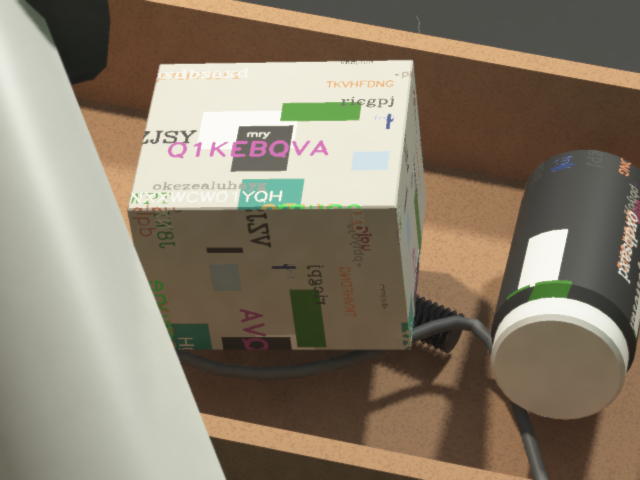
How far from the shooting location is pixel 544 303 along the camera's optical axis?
1156 millimetres

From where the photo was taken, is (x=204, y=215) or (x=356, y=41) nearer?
(x=204, y=215)

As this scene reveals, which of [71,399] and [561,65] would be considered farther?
[561,65]

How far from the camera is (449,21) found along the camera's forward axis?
140.3cm

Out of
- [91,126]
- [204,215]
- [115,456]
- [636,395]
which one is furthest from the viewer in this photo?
[91,126]

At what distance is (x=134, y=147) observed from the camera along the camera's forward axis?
1328mm

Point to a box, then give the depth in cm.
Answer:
(282, 204), 113.9 cm

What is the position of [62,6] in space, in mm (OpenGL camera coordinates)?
(-63, 57, -668)

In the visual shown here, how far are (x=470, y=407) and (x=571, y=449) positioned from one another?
49 millimetres

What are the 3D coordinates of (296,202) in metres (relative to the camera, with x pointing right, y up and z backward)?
(-0.010, 0.016, -1.139)

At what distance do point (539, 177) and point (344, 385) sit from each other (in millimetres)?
129

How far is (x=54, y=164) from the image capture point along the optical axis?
62.9 cm

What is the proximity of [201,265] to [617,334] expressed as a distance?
7.01 inches

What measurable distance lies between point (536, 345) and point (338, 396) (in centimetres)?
10.9

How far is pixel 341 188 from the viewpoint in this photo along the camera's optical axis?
3.748 feet

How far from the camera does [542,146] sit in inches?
51.26

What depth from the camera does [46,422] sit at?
58.9cm

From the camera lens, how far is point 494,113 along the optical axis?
1.294 meters
